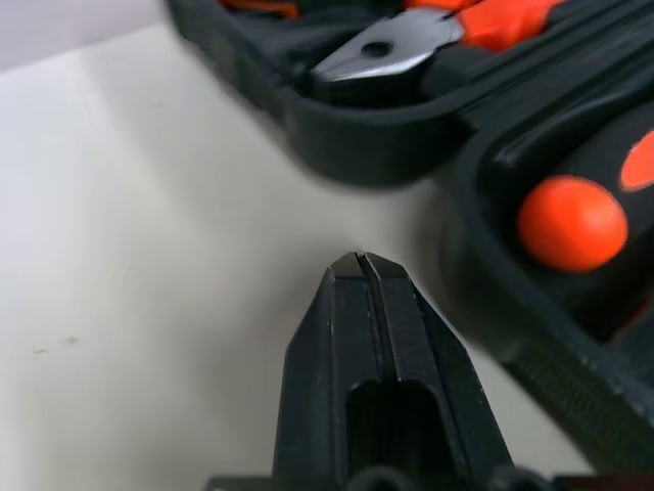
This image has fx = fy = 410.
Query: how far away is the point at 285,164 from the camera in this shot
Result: 5.0 in
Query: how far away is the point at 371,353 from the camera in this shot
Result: 2.4 in
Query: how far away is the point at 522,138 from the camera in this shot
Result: 3.7 in
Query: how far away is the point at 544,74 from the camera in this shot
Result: 4.2 in
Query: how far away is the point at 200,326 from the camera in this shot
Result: 3.8 in
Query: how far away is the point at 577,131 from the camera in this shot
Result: 4.0 in
